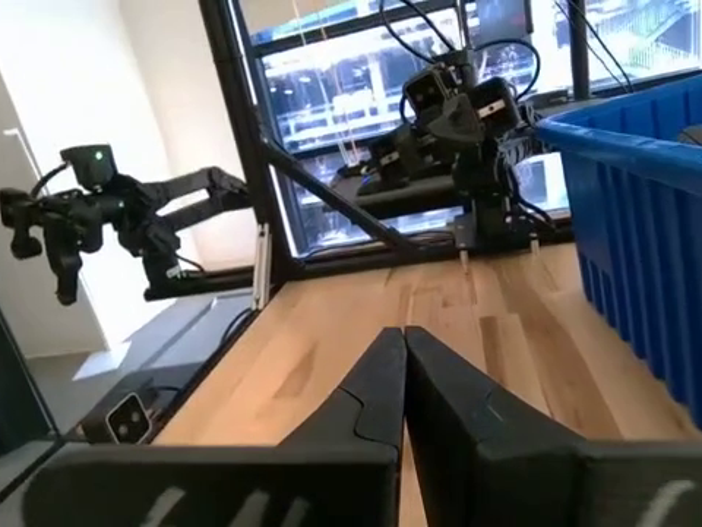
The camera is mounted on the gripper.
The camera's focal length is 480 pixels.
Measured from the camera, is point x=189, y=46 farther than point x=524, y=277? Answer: Yes
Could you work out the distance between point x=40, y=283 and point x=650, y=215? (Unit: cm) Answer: Just about 321.5 centimeters.
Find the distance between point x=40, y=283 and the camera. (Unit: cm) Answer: I'd say 280.7 centimeters.
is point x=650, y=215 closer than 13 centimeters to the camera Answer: No
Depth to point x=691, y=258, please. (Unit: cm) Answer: I'd estimate 26.9 centimeters.
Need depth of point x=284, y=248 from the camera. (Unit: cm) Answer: Roughly 79.9 centimeters from the viewpoint.
